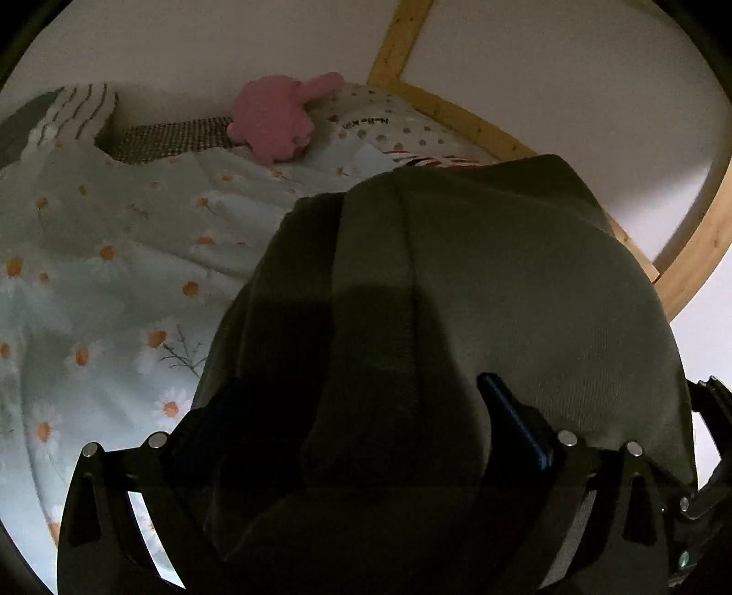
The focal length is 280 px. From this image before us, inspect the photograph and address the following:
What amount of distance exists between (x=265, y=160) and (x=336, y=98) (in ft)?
0.839

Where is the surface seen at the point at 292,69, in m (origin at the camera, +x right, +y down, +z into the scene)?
(-0.247, -0.821, 0.697)

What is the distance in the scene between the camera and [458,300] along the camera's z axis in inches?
4.51

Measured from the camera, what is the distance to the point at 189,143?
497 mm

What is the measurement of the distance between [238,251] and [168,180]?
0.758 ft

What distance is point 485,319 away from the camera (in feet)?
0.374

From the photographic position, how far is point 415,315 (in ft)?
0.362

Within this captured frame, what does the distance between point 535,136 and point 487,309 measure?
0.796 metres

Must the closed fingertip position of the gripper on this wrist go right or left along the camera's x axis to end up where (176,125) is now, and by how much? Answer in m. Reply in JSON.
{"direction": "left", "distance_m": 0.540}

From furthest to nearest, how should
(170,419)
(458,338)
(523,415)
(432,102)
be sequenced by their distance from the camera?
(432,102)
(170,419)
(458,338)
(523,415)

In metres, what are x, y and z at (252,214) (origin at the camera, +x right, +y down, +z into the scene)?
(-0.160, -0.134, 0.370)

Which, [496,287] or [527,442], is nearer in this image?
[527,442]

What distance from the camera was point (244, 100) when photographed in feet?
1.720

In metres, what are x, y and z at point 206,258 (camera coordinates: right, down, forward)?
(-0.185, -0.057, 0.293)

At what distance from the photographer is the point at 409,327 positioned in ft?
0.356

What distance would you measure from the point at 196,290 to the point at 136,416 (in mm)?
146

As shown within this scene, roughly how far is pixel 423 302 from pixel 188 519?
10.8 cm

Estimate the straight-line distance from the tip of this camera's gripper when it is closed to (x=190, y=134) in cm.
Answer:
77.1

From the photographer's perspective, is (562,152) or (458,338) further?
(562,152)

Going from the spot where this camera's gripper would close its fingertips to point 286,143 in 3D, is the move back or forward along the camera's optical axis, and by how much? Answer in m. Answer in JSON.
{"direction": "forward", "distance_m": 0.408}

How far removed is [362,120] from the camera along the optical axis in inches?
22.56

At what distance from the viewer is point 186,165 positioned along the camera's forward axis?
0.401m

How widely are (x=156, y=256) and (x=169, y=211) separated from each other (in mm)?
99

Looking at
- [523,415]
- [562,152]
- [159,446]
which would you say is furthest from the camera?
[562,152]

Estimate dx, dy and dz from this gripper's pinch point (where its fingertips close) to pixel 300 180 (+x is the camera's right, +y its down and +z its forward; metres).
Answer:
(-0.119, -0.274, 0.354)

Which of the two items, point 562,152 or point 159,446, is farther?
point 562,152

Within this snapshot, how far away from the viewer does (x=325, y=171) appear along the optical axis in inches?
20.63
